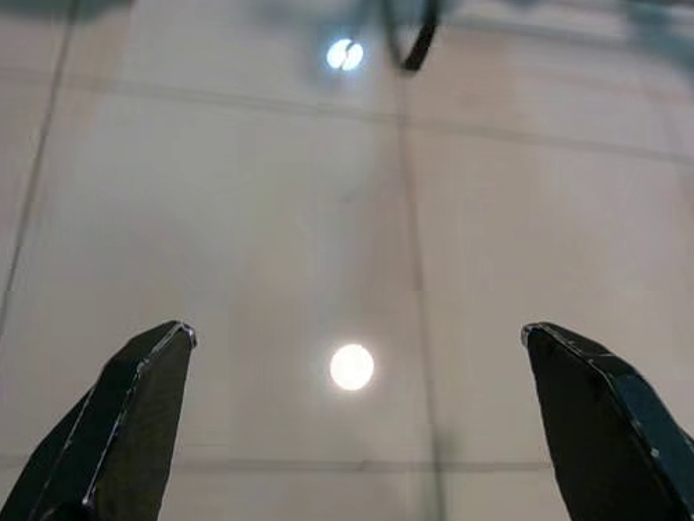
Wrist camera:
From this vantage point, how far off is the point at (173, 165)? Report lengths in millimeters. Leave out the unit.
811

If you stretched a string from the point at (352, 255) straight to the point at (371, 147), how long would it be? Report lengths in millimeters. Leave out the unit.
198

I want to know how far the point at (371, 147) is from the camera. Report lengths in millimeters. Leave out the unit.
904

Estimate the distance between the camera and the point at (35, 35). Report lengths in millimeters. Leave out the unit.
863

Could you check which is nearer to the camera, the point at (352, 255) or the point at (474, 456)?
point at (474, 456)

